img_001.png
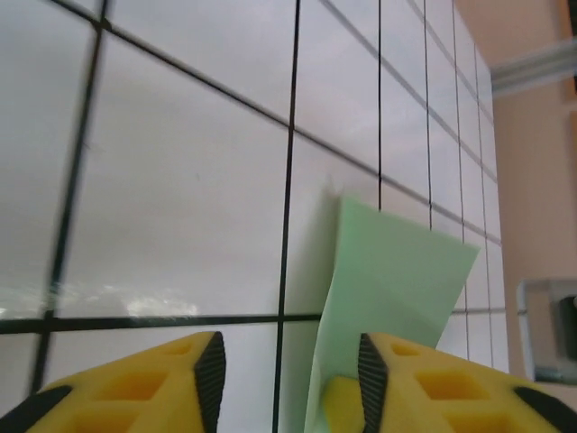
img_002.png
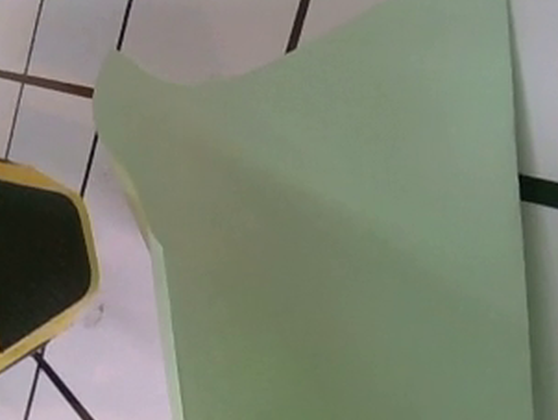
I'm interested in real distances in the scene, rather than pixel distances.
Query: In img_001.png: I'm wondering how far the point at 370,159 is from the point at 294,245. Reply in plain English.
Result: 10.7 cm or so.
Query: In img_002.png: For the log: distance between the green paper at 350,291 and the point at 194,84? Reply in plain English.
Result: Just about 9.4 cm.
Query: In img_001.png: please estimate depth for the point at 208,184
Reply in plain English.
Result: The point at 208,184 sits about 15.0 cm away.
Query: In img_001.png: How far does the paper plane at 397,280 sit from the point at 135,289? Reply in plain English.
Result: My estimate is 14.2 cm.
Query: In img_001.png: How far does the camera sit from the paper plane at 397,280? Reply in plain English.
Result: I'd estimate 20.5 cm.
